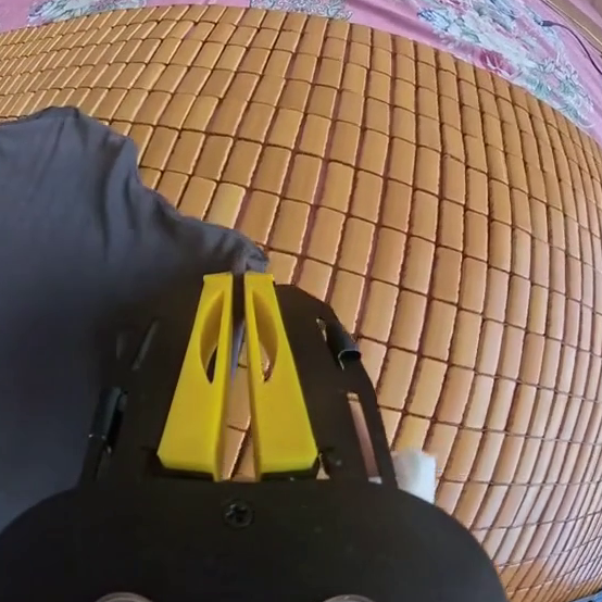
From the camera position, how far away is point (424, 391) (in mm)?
214

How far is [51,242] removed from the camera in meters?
0.197

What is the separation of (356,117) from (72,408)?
340mm

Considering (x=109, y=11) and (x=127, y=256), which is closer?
(x=127, y=256)

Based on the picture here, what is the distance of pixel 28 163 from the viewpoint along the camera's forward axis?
0.201 meters

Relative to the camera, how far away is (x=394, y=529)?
4.7 cm

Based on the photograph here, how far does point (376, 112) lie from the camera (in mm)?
244

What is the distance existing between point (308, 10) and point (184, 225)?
317mm

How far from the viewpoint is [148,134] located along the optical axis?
221 mm

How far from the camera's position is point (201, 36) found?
244 mm

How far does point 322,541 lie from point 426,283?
209 mm

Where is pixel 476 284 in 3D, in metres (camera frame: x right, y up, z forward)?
(0.143, 0.011, 0.230)

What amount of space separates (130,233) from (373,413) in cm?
21.0

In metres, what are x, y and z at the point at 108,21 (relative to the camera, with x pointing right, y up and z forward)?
(-0.245, 0.384, 0.245)

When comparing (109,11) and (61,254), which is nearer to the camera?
(61,254)

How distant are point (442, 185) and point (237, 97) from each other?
0.650 feet

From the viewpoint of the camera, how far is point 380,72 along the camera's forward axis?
0.255 meters

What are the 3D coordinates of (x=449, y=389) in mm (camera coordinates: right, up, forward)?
(113, -67, 216)

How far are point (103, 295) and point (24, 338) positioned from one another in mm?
90

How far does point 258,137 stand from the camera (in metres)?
0.228
